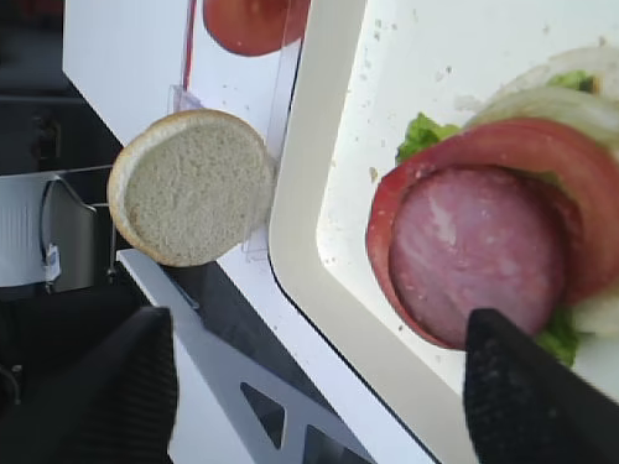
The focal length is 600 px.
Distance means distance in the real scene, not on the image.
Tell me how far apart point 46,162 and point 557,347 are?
3.645 meters

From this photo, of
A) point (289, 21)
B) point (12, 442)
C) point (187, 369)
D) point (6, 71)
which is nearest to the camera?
point (12, 442)

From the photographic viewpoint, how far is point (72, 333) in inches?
17.14

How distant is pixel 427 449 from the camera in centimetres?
22.8

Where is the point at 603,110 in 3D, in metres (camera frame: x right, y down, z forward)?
(0.078, -0.032, 0.158)

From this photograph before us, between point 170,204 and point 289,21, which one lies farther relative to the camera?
point 170,204

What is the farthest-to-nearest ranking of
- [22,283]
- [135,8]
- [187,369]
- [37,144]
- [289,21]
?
1. [37,144]
2. [22,283]
3. [135,8]
4. [187,369]
5. [289,21]

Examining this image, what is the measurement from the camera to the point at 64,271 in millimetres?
1975

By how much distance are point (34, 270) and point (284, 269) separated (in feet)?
6.678

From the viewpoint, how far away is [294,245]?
307 millimetres

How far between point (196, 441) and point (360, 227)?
271mm

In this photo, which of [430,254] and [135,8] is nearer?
[430,254]

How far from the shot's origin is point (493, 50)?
0.683 ft

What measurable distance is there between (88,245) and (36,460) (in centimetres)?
177.4

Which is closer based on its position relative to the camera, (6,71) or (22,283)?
(22,283)

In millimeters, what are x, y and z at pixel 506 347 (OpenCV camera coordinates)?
(32, 19, 100)

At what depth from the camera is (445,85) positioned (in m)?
0.228

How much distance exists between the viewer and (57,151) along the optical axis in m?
3.456

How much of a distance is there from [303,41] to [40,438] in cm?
21.5

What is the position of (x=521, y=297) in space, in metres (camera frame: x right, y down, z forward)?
(0.056, 0.017, 0.160)

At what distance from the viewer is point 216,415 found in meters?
0.451

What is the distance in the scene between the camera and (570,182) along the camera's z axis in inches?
6.30

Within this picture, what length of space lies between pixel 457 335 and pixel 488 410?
2.73 inches
